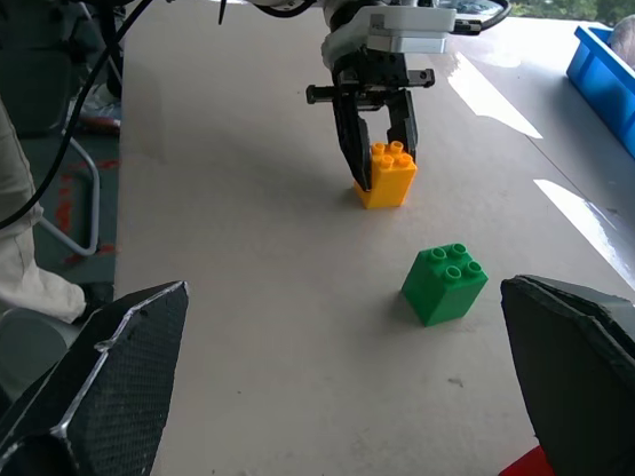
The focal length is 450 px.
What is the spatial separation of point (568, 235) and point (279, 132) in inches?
9.36

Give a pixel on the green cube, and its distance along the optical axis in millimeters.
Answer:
(443, 283), 243 millimeters

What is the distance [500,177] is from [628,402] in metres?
0.35

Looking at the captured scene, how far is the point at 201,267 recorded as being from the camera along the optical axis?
0.882ft

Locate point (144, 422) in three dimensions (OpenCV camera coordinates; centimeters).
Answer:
(-2.9, 3.1, 7.4)

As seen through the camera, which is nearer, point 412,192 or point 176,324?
point 176,324

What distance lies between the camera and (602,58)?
0.48m

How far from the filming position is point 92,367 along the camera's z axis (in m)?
0.06

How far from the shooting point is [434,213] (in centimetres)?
33.4

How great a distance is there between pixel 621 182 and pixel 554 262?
15.3cm

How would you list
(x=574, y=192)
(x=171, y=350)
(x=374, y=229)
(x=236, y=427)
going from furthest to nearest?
1. (x=574, y=192)
2. (x=374, y=229)
3. (x=236, y=427)
4. (x=171, y=350)

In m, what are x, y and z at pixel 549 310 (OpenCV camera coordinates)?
(0.041, 0.013, 0.079)

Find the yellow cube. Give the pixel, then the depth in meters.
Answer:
(387, 174), 0.307 meters

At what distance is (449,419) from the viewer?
0.735 ft

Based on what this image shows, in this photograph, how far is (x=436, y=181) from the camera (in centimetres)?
36.2

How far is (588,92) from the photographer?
0.51 m

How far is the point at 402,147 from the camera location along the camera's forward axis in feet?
1.04

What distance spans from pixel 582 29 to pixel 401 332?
1.527ft

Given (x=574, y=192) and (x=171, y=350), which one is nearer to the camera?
(x=171, y=350)
